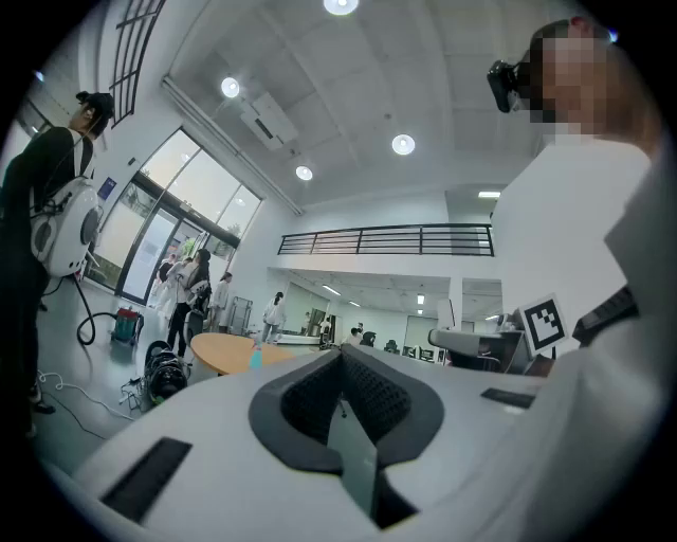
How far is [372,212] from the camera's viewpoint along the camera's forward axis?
3990 mm

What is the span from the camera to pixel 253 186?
4150 mm

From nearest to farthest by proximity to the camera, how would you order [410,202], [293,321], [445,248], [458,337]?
[458,337] < [445,248] < [410,202] < [293,321]

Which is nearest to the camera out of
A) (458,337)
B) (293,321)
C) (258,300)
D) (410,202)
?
(458,337)

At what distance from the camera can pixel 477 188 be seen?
289.1cm

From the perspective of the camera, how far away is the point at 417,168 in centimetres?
360.4

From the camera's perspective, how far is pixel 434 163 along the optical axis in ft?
11.202

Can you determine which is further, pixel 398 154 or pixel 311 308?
pixel 311 308

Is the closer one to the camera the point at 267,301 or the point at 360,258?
the point at 360,258

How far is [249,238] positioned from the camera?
426.5 centimetres

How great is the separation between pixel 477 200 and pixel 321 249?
489.1 centimetres

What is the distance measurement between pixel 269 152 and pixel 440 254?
547.3cm

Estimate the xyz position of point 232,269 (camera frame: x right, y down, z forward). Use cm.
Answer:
(-291.9, 0.4, 390.6)

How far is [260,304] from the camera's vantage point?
15.261 feet

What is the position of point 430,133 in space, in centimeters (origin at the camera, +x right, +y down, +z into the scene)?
(223.3, -332.6, 290.2)

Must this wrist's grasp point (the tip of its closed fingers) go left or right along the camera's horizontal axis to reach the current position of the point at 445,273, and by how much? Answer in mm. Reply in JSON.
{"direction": "right", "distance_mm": 1873}

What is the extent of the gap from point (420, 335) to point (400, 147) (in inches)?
264.98

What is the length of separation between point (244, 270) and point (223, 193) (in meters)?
2.276

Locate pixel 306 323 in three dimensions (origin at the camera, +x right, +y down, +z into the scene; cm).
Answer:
(-140.1, 232.6, 658.2)

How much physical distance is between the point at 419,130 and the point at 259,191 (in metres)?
4.702

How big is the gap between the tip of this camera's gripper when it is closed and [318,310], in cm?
747.3

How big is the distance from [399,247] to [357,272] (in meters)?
1.059

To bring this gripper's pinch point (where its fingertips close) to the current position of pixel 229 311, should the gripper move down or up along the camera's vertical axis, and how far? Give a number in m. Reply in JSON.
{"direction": "down", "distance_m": 1.113}

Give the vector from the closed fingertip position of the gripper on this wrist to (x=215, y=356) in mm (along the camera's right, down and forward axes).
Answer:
(-774, 487, 663)

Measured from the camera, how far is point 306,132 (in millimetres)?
3543

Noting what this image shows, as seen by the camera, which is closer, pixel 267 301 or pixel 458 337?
pixel 458 337

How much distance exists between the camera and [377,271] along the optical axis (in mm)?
3137
